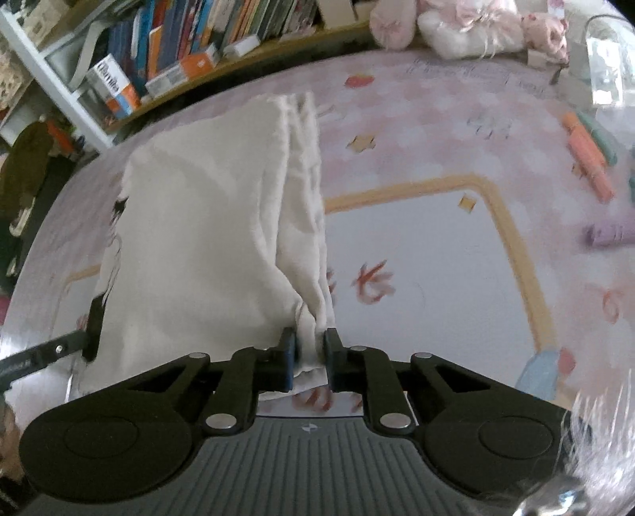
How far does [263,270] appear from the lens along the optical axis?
157mm

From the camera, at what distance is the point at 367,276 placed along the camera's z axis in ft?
0.59

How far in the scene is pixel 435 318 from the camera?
6.00 inches

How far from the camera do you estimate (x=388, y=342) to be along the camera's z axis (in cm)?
15.5

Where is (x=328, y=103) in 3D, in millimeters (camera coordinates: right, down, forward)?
(24, -182, 299)

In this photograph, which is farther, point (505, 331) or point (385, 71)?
point (385, 71)

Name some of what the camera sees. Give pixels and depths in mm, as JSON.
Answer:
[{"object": "table", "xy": [417, 258], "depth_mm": 174}]

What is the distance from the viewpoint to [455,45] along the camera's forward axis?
25.5cm

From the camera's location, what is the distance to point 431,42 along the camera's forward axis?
27.9cm

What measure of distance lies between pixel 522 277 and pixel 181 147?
0.28m

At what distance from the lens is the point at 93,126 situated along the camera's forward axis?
46.7 centimetres

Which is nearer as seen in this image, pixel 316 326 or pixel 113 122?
pixel 316 326

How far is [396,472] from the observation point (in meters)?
0.04

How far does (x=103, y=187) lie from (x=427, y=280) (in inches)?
19.93

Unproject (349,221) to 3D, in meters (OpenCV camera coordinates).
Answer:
(0.030, -0.030, 0.205)

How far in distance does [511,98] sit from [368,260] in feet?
0.83

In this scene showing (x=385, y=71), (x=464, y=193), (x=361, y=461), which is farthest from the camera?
(x=385, y=71)

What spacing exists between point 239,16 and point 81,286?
1.638 feet
